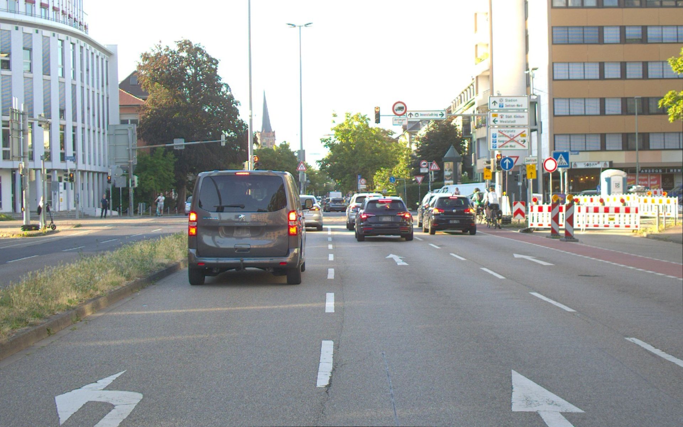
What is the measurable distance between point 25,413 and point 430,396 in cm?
302

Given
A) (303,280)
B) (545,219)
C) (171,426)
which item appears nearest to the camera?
(171,426)

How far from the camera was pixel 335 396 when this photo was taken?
9380mm

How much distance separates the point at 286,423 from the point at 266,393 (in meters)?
1.24

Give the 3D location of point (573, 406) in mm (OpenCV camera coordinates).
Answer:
(1700, 1428, 8860)

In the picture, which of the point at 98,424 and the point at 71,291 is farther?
the point at 71,291

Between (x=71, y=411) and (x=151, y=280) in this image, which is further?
(x=151, y=280)

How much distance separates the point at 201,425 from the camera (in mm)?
8187

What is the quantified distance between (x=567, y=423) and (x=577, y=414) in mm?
424

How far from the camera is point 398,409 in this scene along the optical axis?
886 cm

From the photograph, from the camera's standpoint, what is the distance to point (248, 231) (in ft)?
63.0

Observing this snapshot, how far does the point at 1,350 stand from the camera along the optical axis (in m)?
11.0

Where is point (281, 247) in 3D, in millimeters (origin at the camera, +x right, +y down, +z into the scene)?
(-915, 593, 19200)

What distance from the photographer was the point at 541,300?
17654 millimetres

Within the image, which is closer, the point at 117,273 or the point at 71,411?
the point at 71,411

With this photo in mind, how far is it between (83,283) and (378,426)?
8.75 metres

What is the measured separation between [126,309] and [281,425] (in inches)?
329

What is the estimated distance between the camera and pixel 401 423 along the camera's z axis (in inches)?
325

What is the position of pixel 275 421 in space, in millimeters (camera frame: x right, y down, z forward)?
(-433, 1437, 8322)

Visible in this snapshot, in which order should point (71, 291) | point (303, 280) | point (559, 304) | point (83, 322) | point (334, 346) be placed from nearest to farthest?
point (334, 346) < point (83, 322) < point (71, 291) < point (559, 304) < point (303, 280)

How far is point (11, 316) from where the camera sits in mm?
13482

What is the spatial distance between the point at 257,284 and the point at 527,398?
11581 mm

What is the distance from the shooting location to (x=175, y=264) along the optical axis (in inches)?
908
